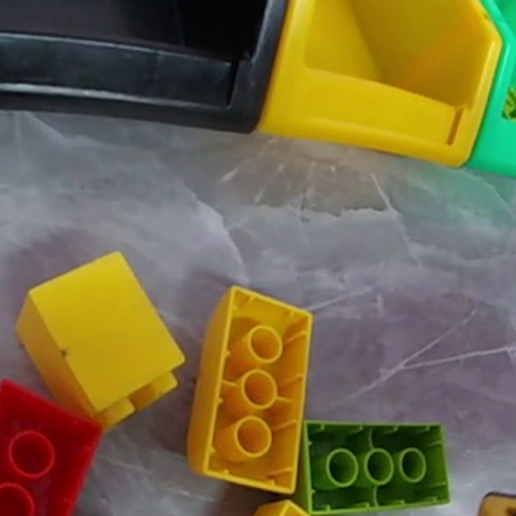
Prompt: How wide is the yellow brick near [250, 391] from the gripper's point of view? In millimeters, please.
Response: 35

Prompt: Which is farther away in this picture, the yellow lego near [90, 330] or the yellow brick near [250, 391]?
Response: yellow brick

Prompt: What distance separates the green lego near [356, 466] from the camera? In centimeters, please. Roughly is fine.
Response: 20

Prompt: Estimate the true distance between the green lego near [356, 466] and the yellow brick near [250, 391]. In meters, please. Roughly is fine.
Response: 0.04

